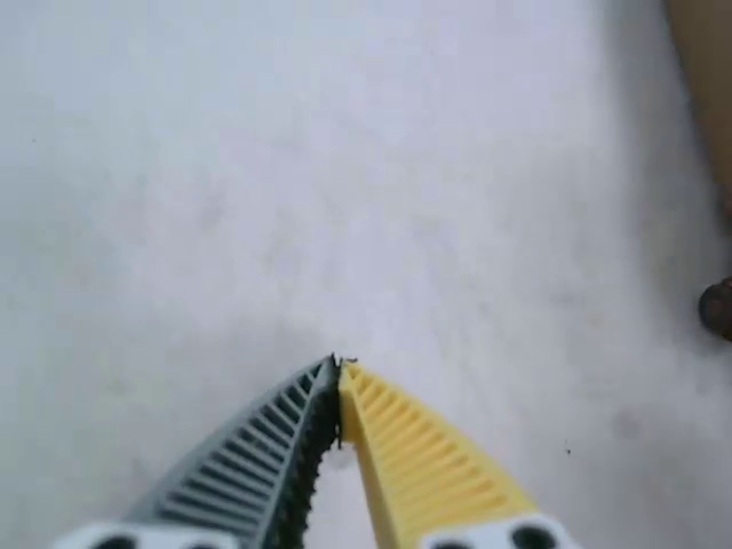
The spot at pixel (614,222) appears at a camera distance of 17.8 cm.
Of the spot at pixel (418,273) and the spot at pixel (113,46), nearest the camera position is the spot at pixel (418,273).
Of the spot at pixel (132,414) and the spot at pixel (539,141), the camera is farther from the spot at pixel (539,141).
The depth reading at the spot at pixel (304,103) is 18.9 cm.
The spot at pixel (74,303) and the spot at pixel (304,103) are 10.2 cm apart.
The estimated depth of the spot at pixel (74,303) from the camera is 16.0 cm.
